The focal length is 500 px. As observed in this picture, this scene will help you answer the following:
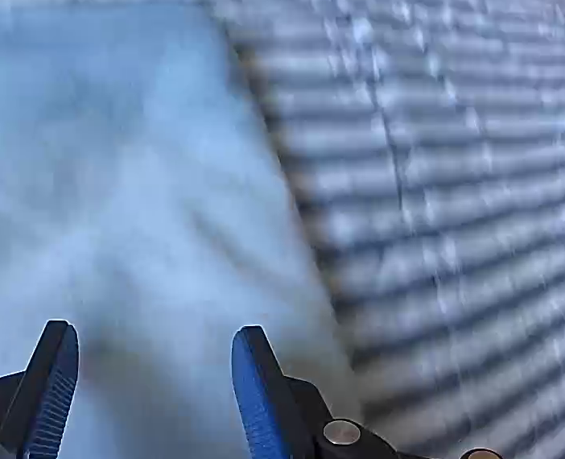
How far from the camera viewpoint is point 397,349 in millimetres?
213

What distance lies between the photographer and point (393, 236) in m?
0.237

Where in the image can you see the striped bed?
(474,106)

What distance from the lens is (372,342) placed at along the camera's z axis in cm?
20.9

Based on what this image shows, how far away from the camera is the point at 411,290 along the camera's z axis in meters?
0.228
